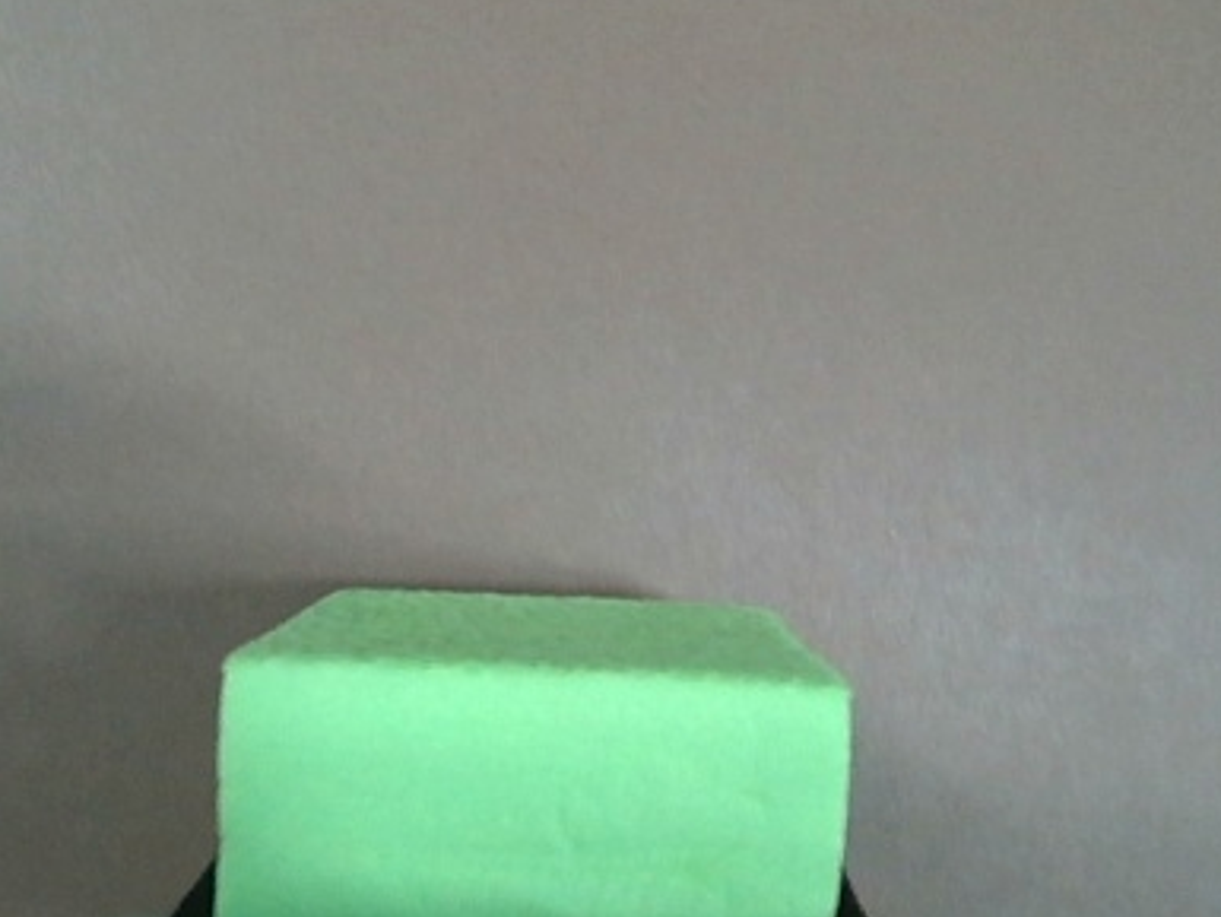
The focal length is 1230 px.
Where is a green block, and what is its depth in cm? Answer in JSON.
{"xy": [531, 829], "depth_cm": 11.6}
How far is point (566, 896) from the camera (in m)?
0.116
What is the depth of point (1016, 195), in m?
0.208
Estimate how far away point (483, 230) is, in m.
0.192
